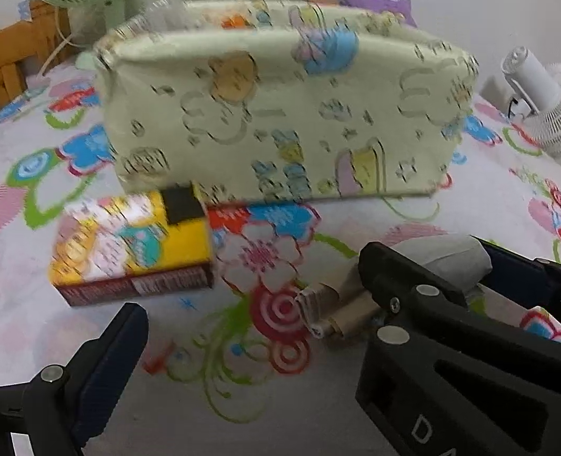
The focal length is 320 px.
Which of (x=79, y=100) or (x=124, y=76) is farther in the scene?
(x=79, y=100)

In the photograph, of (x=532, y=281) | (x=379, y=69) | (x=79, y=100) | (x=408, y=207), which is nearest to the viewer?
(x=532, y=281)

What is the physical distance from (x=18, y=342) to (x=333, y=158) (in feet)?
0.605

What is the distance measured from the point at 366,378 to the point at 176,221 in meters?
0.104

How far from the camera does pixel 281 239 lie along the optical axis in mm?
167

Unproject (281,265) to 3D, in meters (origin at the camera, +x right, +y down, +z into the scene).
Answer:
(0.000, 0.018, 0.156)

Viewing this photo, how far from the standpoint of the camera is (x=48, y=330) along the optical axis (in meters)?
0.115

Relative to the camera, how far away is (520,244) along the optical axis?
17.6cm

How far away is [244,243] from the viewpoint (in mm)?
164

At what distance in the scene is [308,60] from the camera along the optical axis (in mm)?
123

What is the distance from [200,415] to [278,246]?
9.0 cm

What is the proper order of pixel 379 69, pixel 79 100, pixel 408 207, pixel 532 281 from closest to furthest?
pixel 532 281 → pixel 379 69 → pixel 408 207 → pixel 79 100

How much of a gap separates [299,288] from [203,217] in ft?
0.177

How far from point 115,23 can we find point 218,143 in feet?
1.475

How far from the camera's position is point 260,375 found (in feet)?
0.380

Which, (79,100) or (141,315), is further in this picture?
(79,100)

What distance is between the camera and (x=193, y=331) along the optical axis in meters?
0.127

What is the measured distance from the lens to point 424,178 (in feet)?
0.614

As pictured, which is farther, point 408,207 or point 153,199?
point 408,207

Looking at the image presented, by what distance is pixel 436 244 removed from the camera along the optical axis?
0.420 ft

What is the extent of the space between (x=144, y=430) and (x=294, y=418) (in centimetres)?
5.6

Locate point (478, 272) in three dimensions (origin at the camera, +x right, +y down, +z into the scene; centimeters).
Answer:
(8.8, 2.0, 12.4)

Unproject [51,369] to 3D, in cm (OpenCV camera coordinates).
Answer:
(-6.0, 3.9, 6.4)
